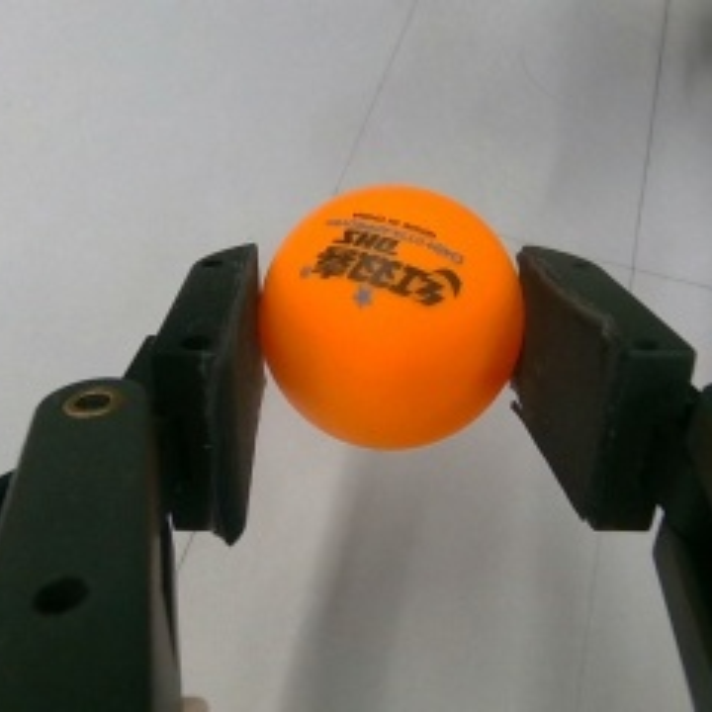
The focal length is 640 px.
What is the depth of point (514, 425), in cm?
16.5
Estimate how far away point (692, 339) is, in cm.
17.8
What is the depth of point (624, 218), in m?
0.199
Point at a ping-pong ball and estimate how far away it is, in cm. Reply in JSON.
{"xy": [393, 292], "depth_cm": 7.6}
